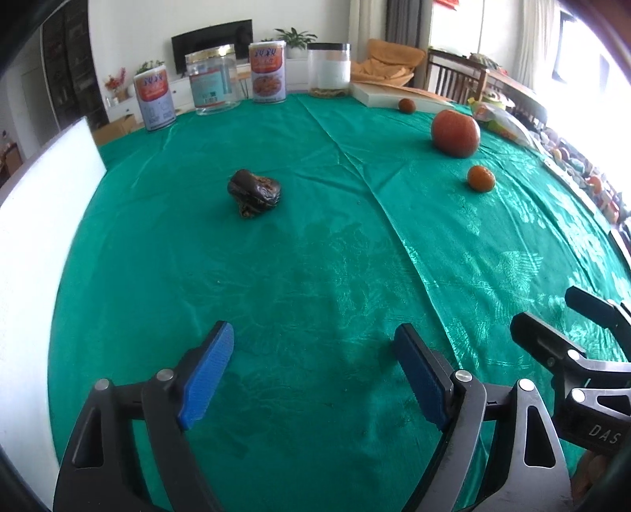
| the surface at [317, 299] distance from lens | 13.1 cm |
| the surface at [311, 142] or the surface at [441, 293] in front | the surface at [441, 293] |
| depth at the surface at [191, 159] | 23.5 cm |
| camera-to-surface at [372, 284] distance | 13.8 cm |
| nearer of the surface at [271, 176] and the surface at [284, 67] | the surface at [271, 176] |
